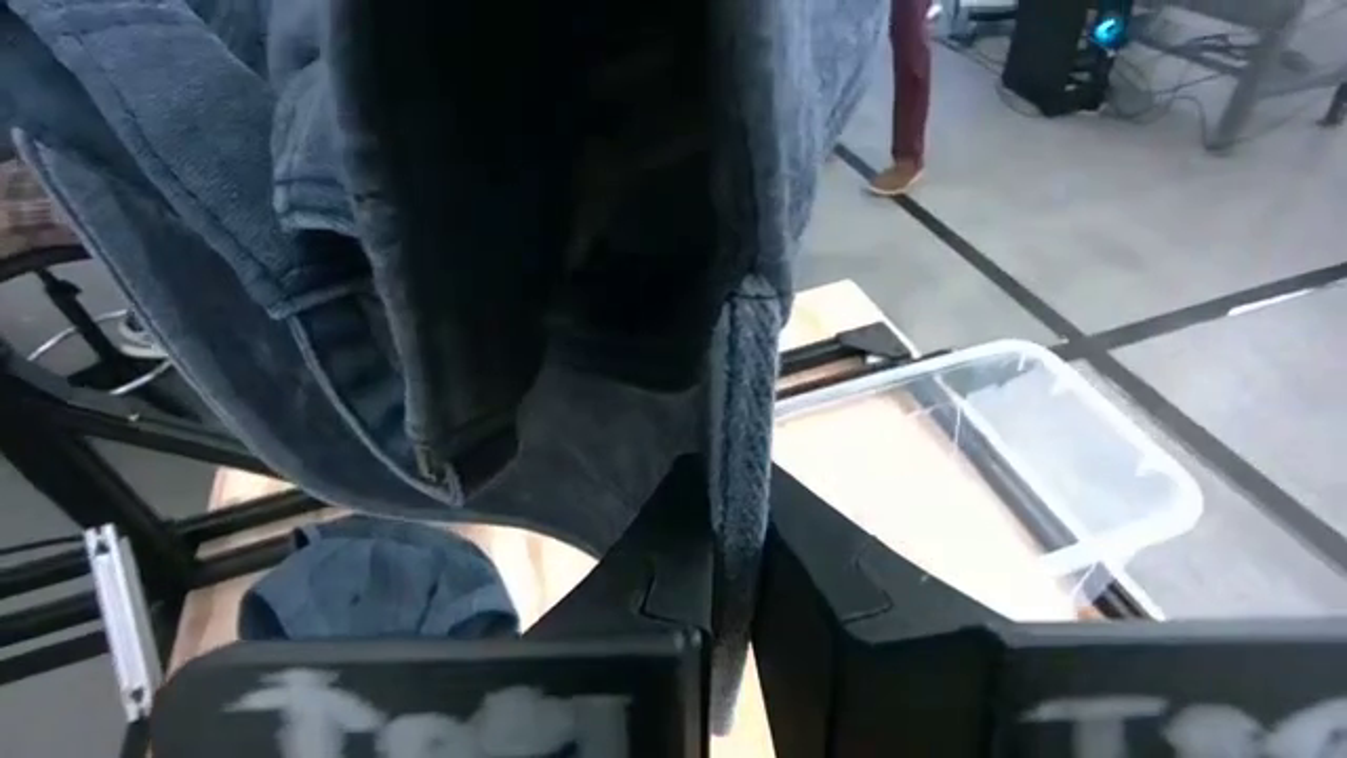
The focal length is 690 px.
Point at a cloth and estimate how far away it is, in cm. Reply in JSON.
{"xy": [382, 577], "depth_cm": 55.5}
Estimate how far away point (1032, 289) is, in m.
2.228
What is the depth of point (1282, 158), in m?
2.708
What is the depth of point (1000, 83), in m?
3.512
